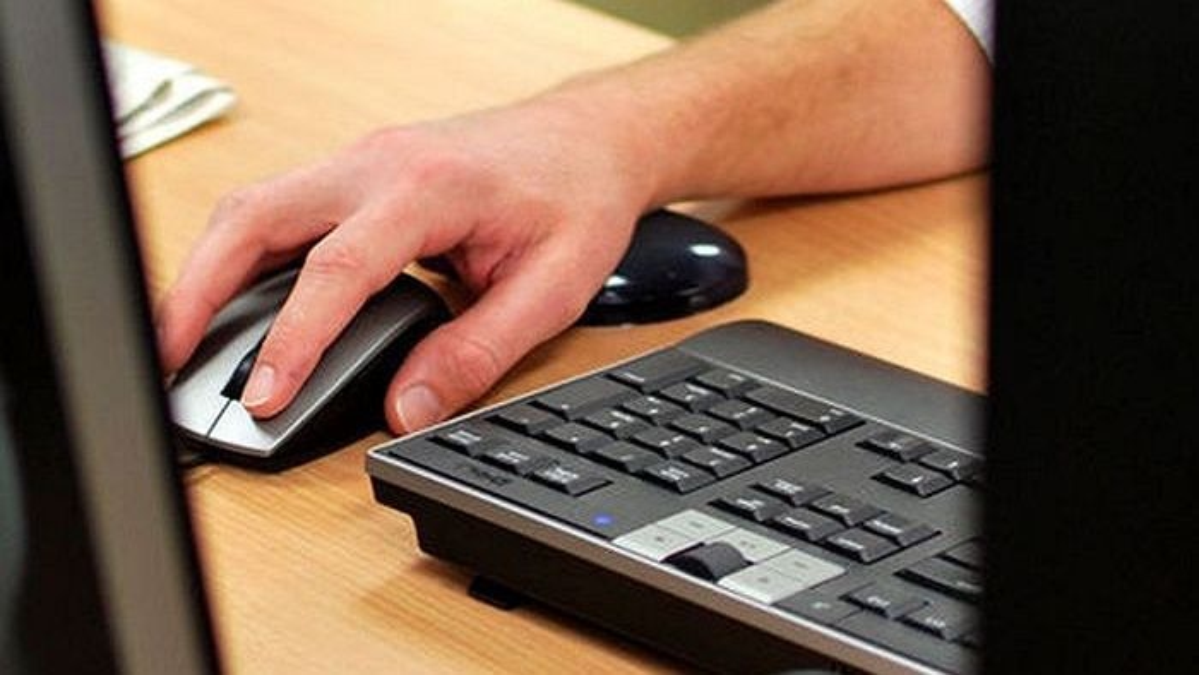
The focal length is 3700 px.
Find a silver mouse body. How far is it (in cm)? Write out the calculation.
Location: (326, 384)
Edge pixels: (172, 415), (446, 316)
Apparent span = sqrt((446 - 172)^2 + (415 - 316)^2) = 291 px
True span ≈ 9.3 cm
Distance = focal length * true span / apparent span = 3700 * 9.3 / 291 = 118.2 cm
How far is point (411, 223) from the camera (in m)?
1.229
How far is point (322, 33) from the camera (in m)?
1.561
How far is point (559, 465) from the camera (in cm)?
109.8
